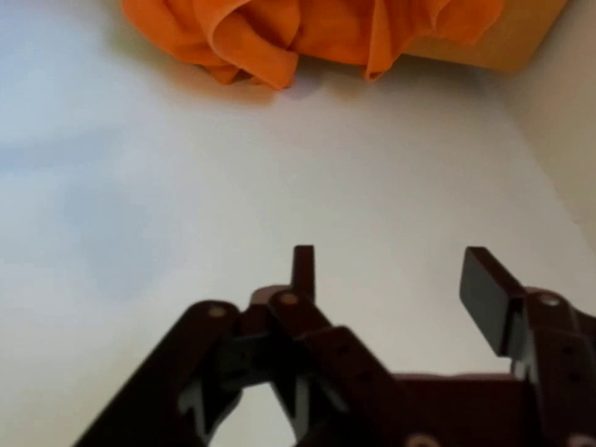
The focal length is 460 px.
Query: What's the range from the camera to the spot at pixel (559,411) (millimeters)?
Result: approx. 75mm
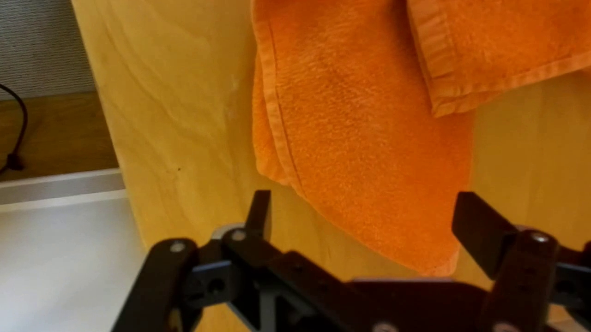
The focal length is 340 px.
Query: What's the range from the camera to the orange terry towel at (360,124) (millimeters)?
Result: approx. 180mm
